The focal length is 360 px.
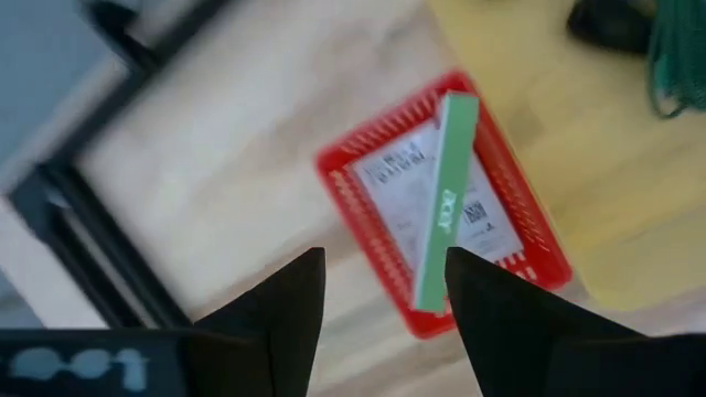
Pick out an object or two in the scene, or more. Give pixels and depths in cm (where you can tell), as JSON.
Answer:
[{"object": "white box", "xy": [403, 188], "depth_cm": 28.0}, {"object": "red bin", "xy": [344, 210]}]

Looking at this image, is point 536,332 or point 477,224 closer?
point 536,332

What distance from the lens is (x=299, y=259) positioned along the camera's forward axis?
96 mm

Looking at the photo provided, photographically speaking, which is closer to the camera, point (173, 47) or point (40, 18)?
point (173, 47)

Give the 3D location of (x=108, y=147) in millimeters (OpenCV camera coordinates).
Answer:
(-238, -52, 341)

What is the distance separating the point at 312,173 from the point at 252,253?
0.100 meters

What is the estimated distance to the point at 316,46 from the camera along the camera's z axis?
0.902ft

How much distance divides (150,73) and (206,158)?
85mm

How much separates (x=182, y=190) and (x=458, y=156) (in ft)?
0.852

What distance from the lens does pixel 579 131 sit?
0.821 feet

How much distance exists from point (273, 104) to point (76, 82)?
19.9 cm

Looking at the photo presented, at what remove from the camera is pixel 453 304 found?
0.099 m

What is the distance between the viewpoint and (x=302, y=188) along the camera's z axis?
307mm

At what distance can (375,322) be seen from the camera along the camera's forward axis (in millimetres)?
326

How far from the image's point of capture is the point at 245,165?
31.4cm

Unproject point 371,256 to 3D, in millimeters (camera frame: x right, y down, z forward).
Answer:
(12, 43, 278)

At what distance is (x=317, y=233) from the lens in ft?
1.034

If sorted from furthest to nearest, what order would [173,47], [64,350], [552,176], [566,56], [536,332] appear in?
[173,47], [552,176], [566,56], [536,332], [64,350]
